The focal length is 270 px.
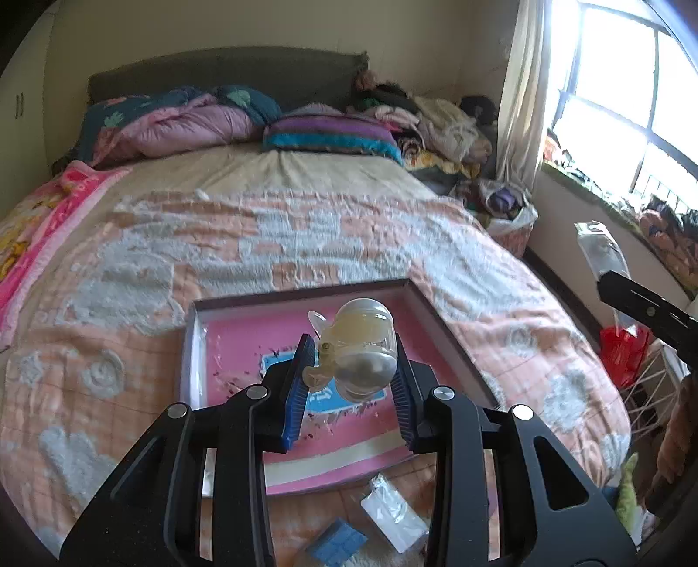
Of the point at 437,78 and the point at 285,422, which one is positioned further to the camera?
the point at 437,78

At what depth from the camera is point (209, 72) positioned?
1233 mm

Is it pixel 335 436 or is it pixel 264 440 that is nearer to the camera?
pixel 264 440

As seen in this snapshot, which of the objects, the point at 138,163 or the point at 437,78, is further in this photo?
the point at 437,78

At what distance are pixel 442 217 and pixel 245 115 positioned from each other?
93.4 cm

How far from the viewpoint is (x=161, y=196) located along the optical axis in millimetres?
532

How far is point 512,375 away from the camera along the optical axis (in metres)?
0.303

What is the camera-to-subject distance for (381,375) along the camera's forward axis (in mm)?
88

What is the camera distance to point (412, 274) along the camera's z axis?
455mm

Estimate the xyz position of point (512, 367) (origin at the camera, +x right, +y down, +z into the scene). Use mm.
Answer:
(232, 127, 313)

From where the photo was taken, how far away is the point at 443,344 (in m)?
0.317

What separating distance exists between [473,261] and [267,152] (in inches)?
33.77

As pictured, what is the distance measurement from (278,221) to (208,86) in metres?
1.609

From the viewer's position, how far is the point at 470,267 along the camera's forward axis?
1.658 ft

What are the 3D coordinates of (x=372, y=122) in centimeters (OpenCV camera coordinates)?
(11.2, -72.1, 110.1)

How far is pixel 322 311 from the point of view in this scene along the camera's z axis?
349 millimetres

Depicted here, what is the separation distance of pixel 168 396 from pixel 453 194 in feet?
5.433

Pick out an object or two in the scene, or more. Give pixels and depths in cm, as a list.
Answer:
- headboard (227, 66): 125.8 cm
- pink-lined tray (244, 345): 29.2 cm
